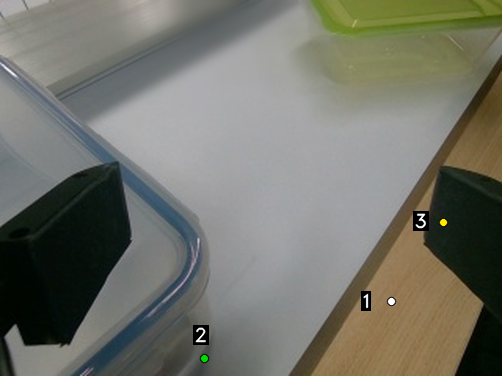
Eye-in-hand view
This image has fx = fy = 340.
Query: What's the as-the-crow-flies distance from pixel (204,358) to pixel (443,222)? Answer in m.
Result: approximately 0.110 m
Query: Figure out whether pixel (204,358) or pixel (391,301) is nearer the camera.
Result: pixel (204,358)
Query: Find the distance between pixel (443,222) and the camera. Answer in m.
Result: approximately 0.089 m
